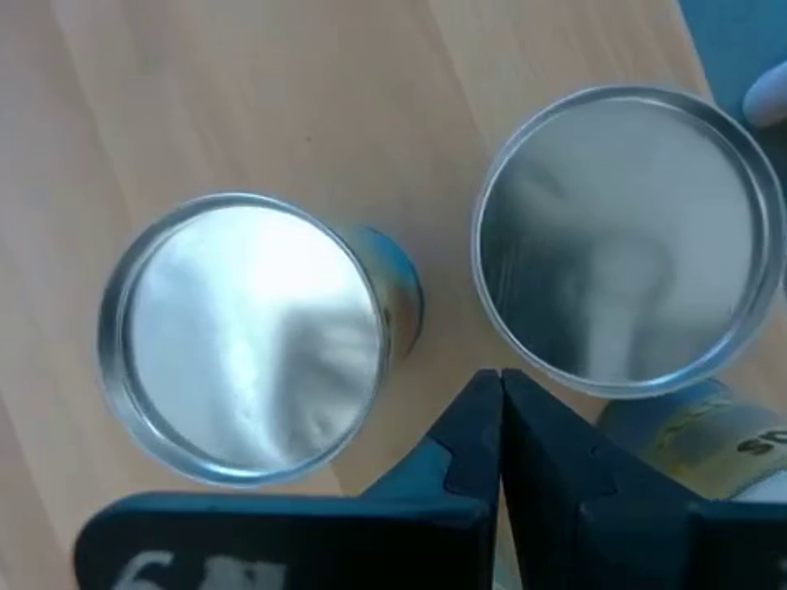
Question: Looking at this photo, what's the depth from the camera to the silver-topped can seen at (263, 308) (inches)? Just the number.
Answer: 4.9

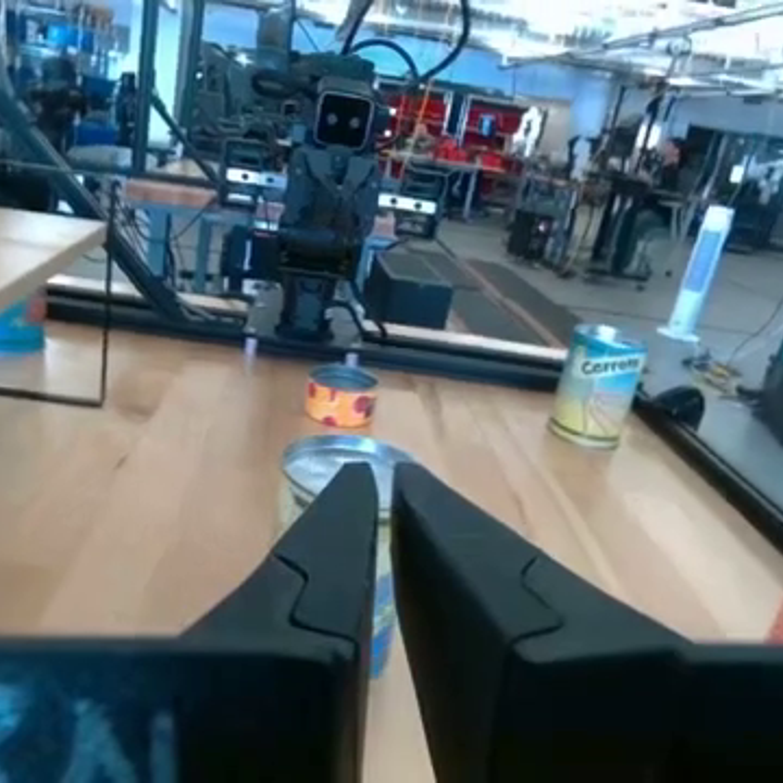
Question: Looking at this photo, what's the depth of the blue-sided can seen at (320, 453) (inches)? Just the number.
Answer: 13.1

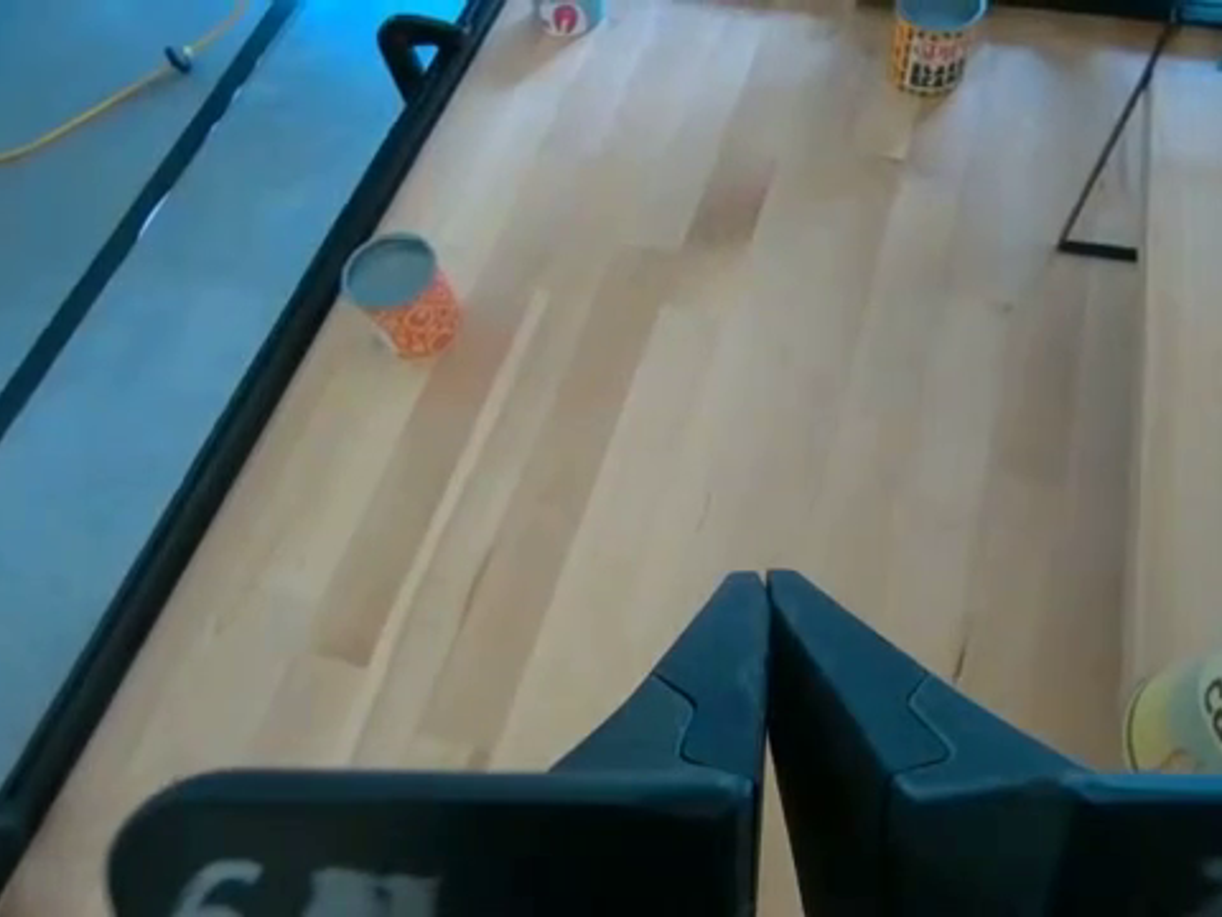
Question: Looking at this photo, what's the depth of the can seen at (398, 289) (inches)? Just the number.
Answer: 21.5

